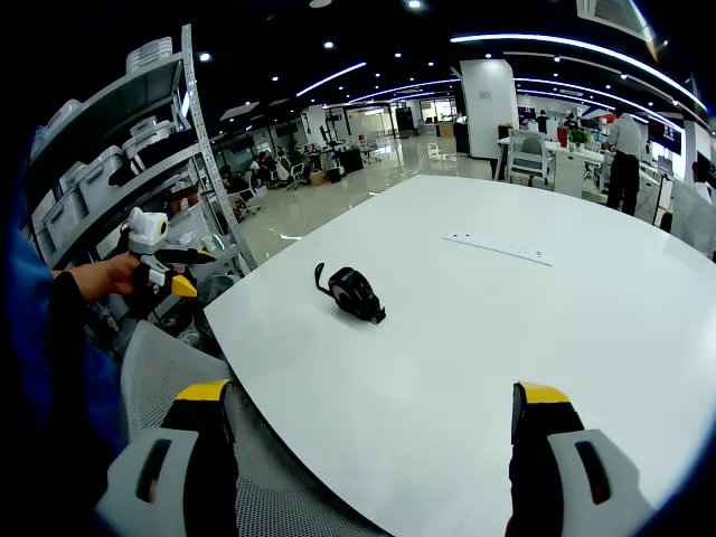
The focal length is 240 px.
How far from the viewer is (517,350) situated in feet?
0.995

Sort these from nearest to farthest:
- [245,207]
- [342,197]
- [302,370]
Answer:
[302,370]
[342,197]
[245,207]

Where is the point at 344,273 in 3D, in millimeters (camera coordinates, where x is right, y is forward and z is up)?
(-42, 420, 2)

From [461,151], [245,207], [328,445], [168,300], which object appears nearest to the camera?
[328,445]

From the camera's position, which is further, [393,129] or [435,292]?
[393,129]

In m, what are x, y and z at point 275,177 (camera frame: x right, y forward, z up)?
(-2.324, 5.342, 2.460)

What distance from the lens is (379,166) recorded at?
199.85 inches

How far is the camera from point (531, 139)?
1813 mm

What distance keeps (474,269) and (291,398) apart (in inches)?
17.22

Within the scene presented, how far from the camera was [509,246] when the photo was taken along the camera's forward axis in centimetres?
51.8

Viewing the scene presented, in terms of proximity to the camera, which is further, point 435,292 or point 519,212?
point 519,212

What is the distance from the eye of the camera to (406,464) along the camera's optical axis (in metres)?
0.215

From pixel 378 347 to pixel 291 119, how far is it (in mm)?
7190

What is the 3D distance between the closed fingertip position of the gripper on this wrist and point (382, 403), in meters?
0.206

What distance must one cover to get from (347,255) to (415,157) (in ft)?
17.407

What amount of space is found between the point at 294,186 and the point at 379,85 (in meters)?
3.849

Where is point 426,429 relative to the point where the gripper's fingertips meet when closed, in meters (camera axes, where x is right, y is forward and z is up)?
(0.071, 0.124, -0.135)

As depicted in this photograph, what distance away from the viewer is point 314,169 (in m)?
5.103

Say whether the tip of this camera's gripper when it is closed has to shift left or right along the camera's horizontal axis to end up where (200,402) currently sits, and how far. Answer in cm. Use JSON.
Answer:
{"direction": "left", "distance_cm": 7.1}

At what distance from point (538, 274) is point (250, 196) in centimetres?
496.6

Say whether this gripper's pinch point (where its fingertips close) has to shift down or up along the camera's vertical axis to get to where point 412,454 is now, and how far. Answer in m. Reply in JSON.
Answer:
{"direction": "down", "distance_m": 0.157}

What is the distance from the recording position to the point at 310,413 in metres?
0.297

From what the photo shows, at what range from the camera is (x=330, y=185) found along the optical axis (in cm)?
458.3

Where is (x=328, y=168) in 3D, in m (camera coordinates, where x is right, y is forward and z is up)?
(-0.890, 4.955, 2.403)

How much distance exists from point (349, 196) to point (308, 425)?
147.43 inches

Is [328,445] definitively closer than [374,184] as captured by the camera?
Yes

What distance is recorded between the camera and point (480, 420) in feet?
0.782
